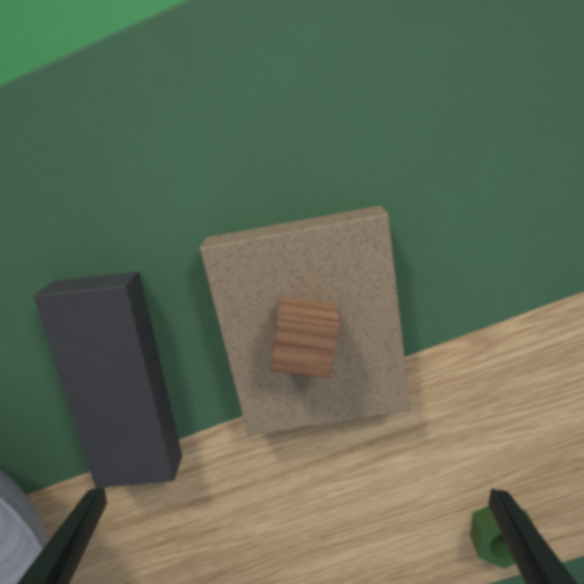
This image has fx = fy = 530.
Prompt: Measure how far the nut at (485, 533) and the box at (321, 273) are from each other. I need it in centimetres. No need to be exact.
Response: Estimated: 22 centimetres.

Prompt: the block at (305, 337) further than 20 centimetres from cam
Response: Yep.

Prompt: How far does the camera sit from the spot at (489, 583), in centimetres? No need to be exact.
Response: Looks like 39 centimetres.

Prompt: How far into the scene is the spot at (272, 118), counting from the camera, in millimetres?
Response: Roughly 284 millimetres.

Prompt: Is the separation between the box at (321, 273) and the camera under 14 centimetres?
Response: Nope.

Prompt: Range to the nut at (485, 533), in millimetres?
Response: 347 millimetres, roughly.

